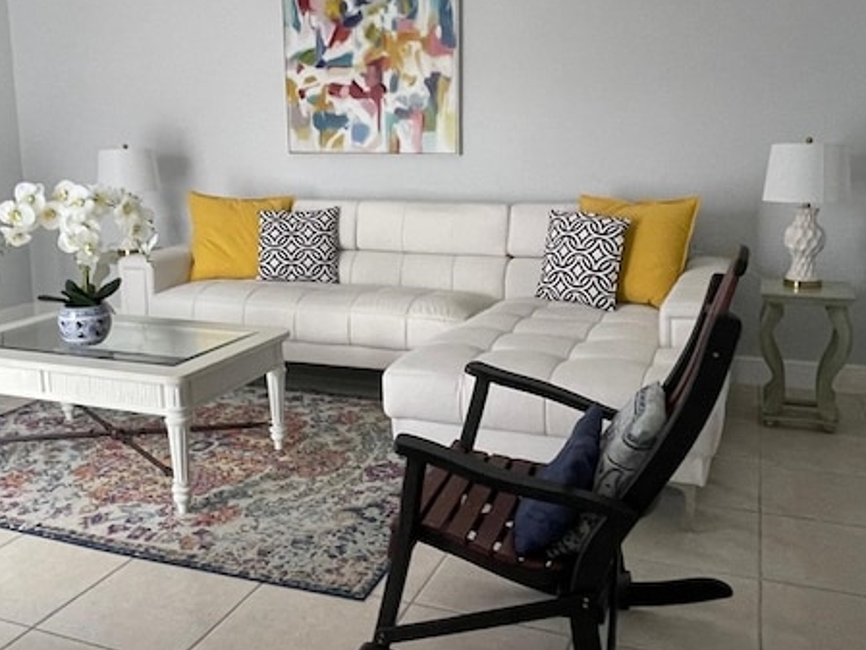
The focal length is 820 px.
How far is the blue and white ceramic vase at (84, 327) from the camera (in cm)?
297.7
